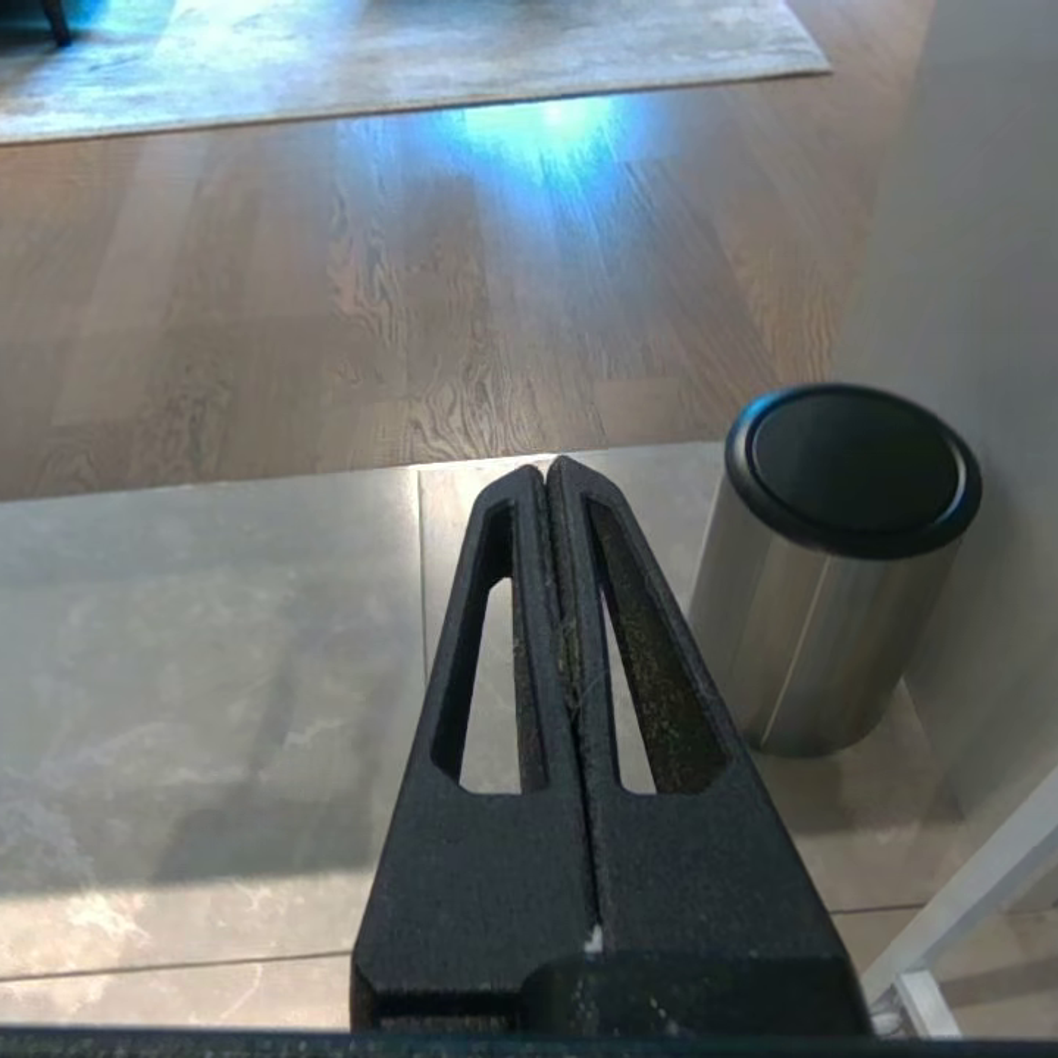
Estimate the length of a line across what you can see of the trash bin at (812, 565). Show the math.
Real span: about 19.4 cm
Opposite edges: (711, 520), (926, 616)
Apparent span = sqrt((926 - 711)^2 + (616 - 520)^2) = 235 px
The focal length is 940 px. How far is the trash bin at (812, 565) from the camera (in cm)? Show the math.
Depth = focal length * real span / apparent span = 940 * 19.4 / 235 = 77.6 cm
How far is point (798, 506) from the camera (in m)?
0.748
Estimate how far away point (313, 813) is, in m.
0.912
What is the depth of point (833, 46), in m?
1.966
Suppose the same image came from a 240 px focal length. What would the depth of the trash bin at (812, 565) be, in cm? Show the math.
Depth = focal length * real span / apparent span = 240 * 19.4 / 235 = 19.8 cm
